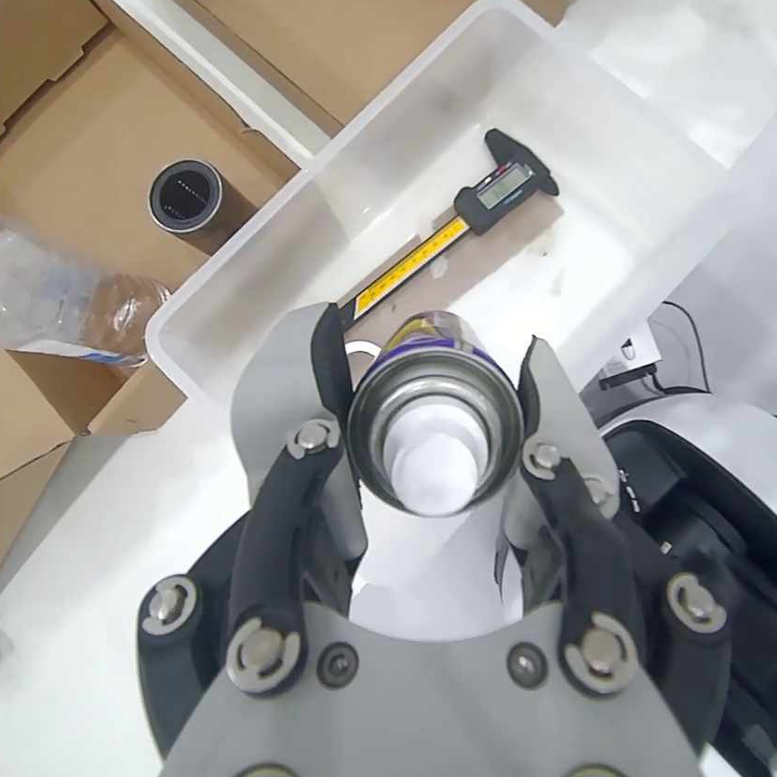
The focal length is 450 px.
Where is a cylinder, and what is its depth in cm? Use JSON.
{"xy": [195, 205], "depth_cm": 30.2}
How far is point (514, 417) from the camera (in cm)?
11.1
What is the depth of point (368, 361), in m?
0.328
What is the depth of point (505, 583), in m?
0.318
